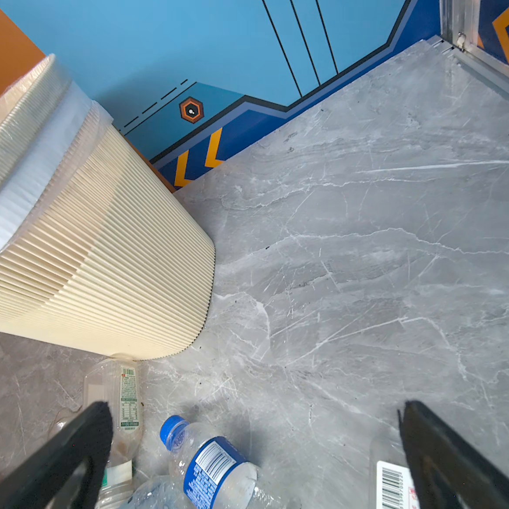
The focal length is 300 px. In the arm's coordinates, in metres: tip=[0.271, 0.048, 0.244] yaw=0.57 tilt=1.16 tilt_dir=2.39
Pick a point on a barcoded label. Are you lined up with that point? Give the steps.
Barcoded label: pixel (390, 489)
Spot straight below the gripper: (381, 452)
Error right in the picture ~ 0.009 m
Error up in the picture ~ -0.023 m
Picture right, in the arm's axes = (cos(yaw), sin(yaw)) = (cos(0.57), sin(0.57)) = (0.842, 0.540)
Picture up, in the arm's axes = (-sin(yaw), cos(yaw)) = (-0.540, 0.842)
Move = error right * picture right + error up * picture up = 0.009 * (0.842, 0.540) + (-0.023) * (-0.540, 0.842) = (0.020, -0.015) m
Target = tip + move = (0.271, 0.048) + (0.020, -0.015) = (0.291, 0.033) m
Distance to move = sqrt(0.020**2 + (-0.015)**2) = 0.025 m
Lined up (within 0.02 m)? 0.025 >= 0.02, so no
